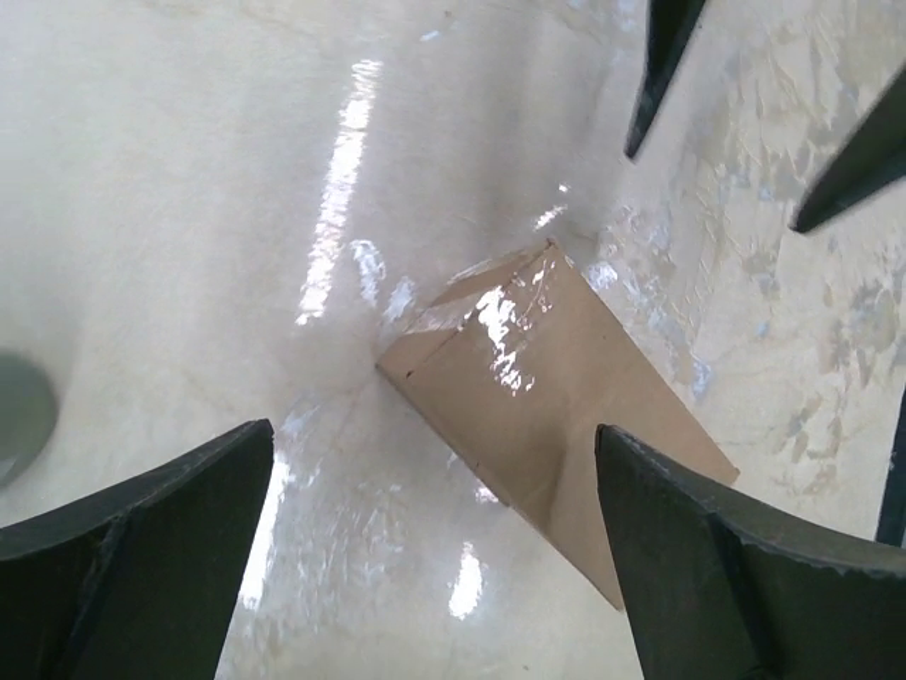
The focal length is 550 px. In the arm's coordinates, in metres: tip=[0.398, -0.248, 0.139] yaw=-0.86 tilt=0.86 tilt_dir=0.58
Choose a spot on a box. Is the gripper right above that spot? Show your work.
Box: at (517, 361)
Spot straight below the gripper: (428, 430)
Gap right in the image ≈ 0.026 m
Gap up in the image ≈ 0.020 m
Image right, in the arm's axes = (cos(yaw), sin(yaw)) = (cos(-0.86), sin(-0.86)) = (0.652, -0.758)
Image up, in the arm's axes = (-sin(yaw), cos(yaw)) = (0.758, 0.652)
Move = gap right × image right + gap up × image up = 0.026 × (0.652, -0.758) + 0.020 × (0.758, 0.652) = (0.032, -0.007) m
Target = tip + move = (0.398, -0.248) + (0.032, -0.007) = (0.430, -0.255) m
Distance to move = √(0.032² + (-0.007)²) = 0.033 m
Lined up (within 0.02 m)? 0.033 ≥ 0.02, so no
